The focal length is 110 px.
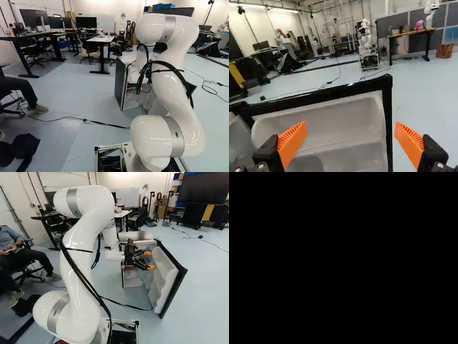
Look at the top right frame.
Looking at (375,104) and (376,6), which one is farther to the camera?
(376,6)

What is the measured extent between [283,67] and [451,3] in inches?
219.78

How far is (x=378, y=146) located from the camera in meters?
0.342

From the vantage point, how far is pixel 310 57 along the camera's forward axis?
774.6 cm

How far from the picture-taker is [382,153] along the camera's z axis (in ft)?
1.170

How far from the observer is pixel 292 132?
5.68 inches

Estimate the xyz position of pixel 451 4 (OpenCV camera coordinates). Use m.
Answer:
(2.533, -1.918, 2.596)

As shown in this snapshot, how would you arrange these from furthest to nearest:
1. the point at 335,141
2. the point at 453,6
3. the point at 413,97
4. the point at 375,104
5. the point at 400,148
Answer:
the point at 453,6 → the point at 413,97 → the point at 400,148 → the point at 335,141 → the point at 375,104

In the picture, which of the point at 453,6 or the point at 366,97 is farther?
the point at 453,6

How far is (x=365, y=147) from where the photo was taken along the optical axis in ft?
1.127

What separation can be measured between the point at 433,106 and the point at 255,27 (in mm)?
7575

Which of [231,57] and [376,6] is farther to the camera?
[376,6]

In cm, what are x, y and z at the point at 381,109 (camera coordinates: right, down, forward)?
(10.0, 6.3, 28.8)

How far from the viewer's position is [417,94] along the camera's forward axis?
1607mm

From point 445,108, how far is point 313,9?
869.1 centimetres

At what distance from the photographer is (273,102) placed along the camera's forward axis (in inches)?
13.19

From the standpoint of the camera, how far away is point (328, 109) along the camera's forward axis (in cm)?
32.4

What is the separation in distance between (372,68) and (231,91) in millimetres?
3786

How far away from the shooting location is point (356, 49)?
580.8 cm

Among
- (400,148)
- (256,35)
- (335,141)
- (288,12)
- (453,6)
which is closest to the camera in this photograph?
(335,141)

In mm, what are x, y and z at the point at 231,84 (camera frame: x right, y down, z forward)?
(-2927, -31, 3147)

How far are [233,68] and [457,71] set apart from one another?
17.919 feet

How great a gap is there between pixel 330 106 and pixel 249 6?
7713mm
